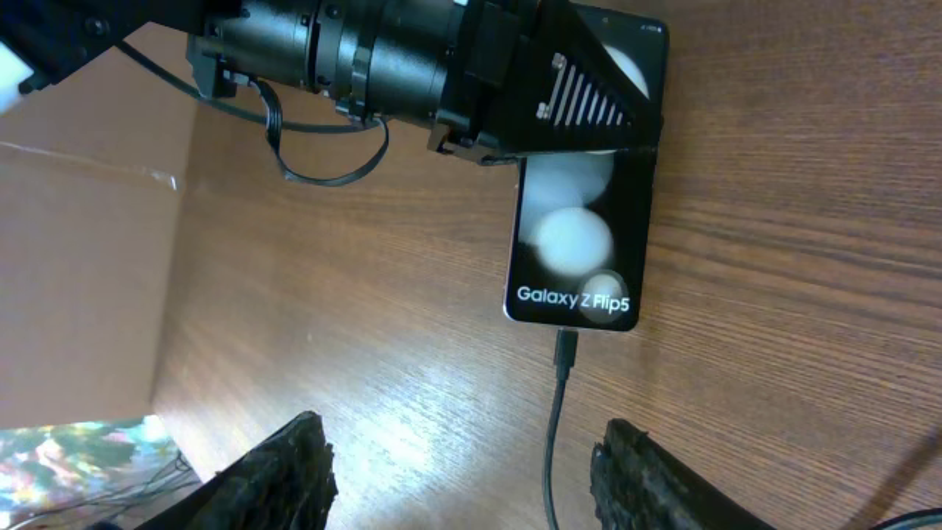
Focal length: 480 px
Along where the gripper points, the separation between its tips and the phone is 15.2 cm.
